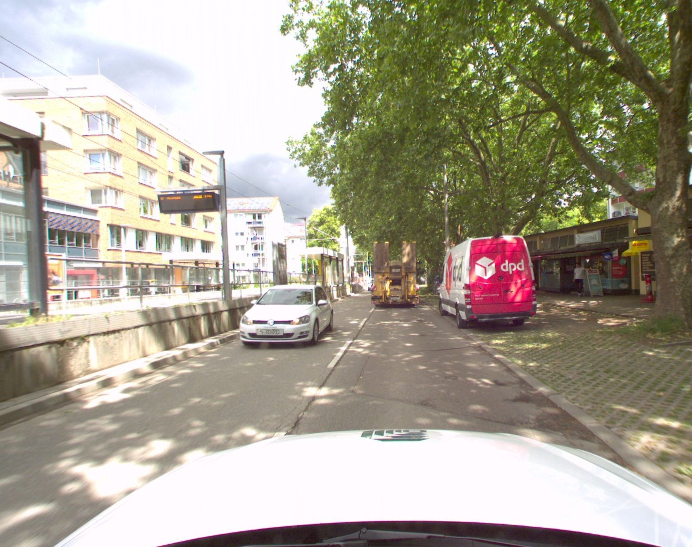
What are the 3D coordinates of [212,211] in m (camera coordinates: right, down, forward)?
(-3.72, -1.73, 11.99)

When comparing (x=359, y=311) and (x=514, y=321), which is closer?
(x=514, y=321)

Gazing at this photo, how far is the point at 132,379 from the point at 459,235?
27.0 meters

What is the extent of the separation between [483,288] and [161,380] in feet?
25.2

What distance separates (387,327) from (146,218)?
30.2 m

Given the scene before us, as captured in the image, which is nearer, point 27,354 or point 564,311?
point 27,354

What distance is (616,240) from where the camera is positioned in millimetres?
19745

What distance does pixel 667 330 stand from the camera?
7.75m

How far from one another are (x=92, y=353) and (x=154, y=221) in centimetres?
3368

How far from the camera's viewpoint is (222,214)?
39.0 ft

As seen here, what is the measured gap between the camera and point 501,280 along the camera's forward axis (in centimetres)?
1036

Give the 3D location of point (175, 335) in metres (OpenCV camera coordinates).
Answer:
(-3.53, 1.30, 8.94)

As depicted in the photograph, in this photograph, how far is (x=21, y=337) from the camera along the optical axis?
5450mm

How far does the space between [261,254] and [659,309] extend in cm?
6320

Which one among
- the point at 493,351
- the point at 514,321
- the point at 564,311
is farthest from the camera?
the point at 564,311

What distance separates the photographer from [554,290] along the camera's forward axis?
2387cm

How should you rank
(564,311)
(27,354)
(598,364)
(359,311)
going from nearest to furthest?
(27,354) → (598,364) → (564,311) → (359,311)

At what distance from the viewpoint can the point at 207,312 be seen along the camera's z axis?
10374 millimetres

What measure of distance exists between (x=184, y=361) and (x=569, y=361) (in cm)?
700

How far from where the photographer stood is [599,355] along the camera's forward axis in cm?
665

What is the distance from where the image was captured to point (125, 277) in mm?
24030

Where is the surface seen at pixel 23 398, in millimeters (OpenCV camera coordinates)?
(-3865, 1508, 5330)

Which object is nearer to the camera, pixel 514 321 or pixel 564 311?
pixel 514 321
